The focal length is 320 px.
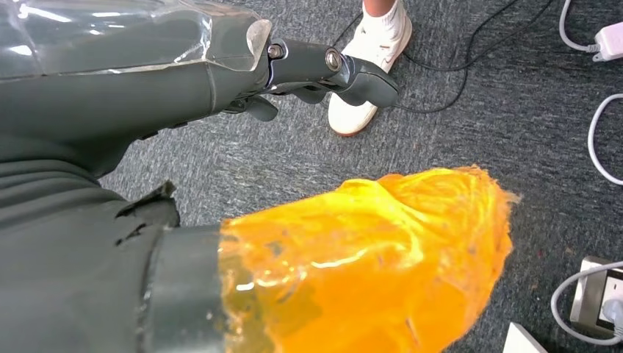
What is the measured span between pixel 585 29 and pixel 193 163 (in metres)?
0.850

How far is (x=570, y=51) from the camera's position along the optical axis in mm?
561

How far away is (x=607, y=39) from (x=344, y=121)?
0.449 metres

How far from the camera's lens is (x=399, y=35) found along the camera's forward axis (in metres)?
0.601

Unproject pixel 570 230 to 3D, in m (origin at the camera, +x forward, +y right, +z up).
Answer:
(0.536, 0.442, -0.097)

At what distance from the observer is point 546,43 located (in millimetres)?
574

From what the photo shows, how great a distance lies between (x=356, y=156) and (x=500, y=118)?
0.916 feet

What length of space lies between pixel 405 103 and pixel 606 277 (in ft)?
1.462

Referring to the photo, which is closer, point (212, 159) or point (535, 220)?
point (535, 220)

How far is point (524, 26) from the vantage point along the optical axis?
589mm

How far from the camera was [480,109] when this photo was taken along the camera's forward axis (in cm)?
60.2

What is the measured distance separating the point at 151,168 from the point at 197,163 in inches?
5.71

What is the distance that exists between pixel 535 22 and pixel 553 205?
33.9cm

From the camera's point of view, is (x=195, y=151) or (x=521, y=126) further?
(x=195, y=151)

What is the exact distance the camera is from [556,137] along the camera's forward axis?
55.6cm

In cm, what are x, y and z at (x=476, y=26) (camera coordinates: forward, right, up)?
(61.9, 32.4, 29.1)

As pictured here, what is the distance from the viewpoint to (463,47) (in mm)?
623

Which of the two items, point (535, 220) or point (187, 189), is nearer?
point (535, 220)

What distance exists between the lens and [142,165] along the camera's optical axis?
84.8 cm

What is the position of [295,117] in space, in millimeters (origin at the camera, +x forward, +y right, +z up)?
(728, -37, 130)

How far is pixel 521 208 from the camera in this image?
1.848 ft
